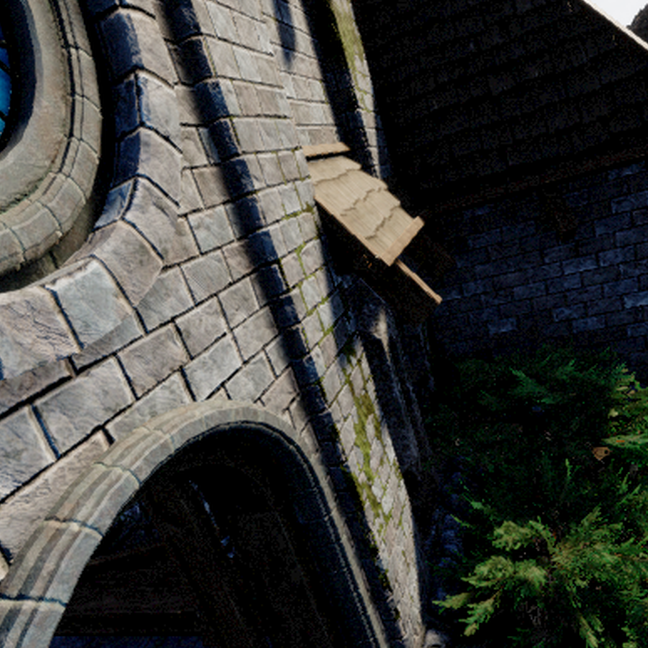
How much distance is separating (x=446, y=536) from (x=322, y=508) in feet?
8.76

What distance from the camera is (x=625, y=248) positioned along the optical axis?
609 cm

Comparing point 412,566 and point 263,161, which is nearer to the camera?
point 263,161

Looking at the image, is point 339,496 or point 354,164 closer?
point 339,496

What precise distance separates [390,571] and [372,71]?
5.81 meters

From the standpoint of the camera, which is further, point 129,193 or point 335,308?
point 335,308

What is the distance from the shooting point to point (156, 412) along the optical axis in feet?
6.58

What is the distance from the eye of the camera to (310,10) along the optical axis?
17.4ft

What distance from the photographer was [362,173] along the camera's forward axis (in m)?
5.43

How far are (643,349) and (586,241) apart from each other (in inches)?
59.5

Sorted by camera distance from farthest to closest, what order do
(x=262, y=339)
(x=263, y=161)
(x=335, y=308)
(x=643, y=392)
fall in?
(x=643, y=392) > (x=335, y=308) > (x=263, y=161) > (x=262, y=339)

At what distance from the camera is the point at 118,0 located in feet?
7.73

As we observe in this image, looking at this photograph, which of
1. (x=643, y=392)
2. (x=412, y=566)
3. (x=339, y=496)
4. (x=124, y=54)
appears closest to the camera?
(x=124, y=54)

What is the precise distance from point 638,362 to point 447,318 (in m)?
2.37

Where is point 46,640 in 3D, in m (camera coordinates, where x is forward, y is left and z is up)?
(1.26, 0.68, -0.78)

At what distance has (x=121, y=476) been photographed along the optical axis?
1624 mm

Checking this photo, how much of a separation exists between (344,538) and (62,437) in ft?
6.08

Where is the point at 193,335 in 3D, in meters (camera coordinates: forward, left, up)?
(2.33, 0.55, -0.06)

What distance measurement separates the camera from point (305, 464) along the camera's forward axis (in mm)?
2784

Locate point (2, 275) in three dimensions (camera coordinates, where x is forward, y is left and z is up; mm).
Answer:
(1727, 991, 139)

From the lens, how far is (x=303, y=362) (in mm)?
3126

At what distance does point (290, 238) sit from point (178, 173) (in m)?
0.92

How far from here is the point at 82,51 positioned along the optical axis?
7.38 feet
